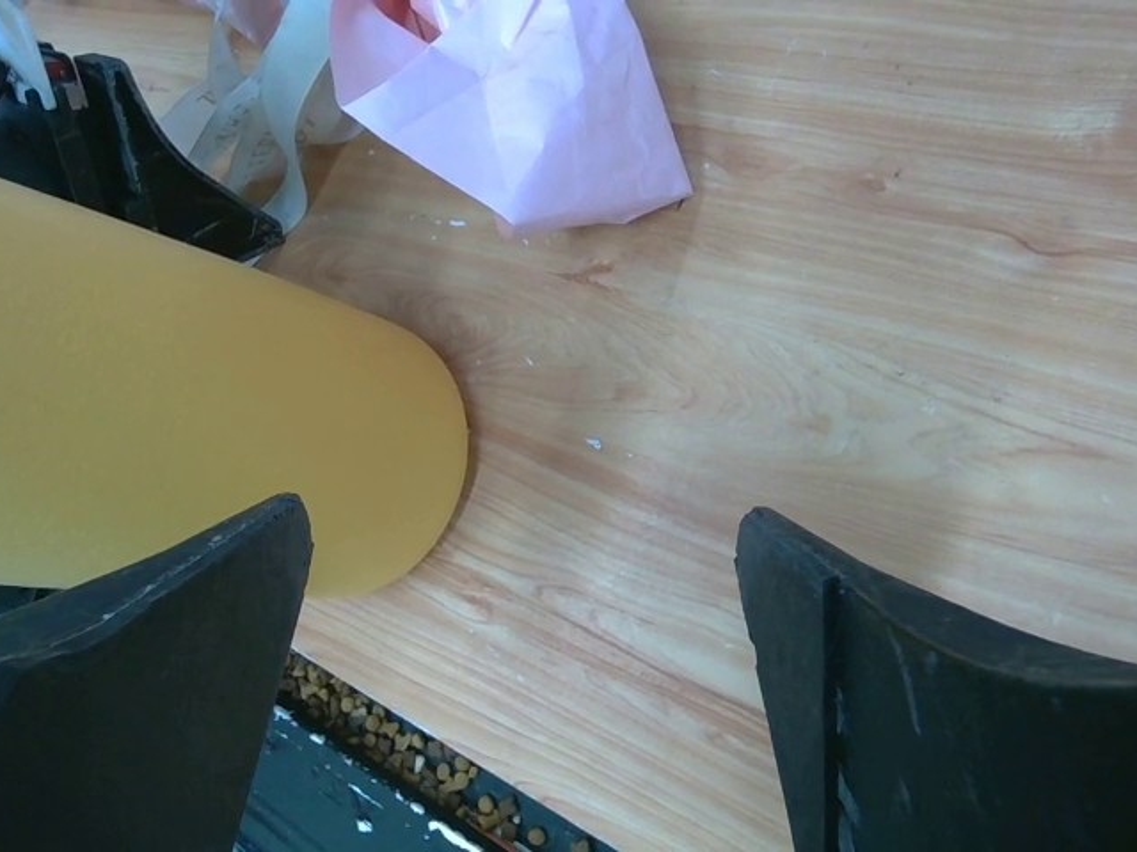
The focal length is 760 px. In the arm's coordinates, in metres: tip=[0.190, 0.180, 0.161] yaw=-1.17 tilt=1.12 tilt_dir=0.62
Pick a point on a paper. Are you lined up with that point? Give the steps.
Paper: pixel (503, 87)
Spot straight below the gripper: (700, 542)
Offset right in the picture ~ -0.045 m
Offset up in the picture ~ 0.156 m
Picture right, in the arm's axes = (cos(yaw), sin(yaw)) = (cos(-1.17), sin(-1.17)) = (0.390, -0.921)
Picture up, in the arm's axes = (-sin(yaw), cos(yaw)) = (0.921, 0.390)
Move = offset right * picture right + offset up * picture up = -0.045 * (0.390, -0.921) + 0.156 * (0.921, 0.390) = (0.126, 0.102) m
Target = tip + move = (0.190, 0.180) + (0.126, 0.102) = (0.316, 0.282) m
Distance to move = sqrt(0.126**2 + 0.102**2) = 0.162 m
Lined up (within 0.02 m)? 0.162 >= 0.02, so no
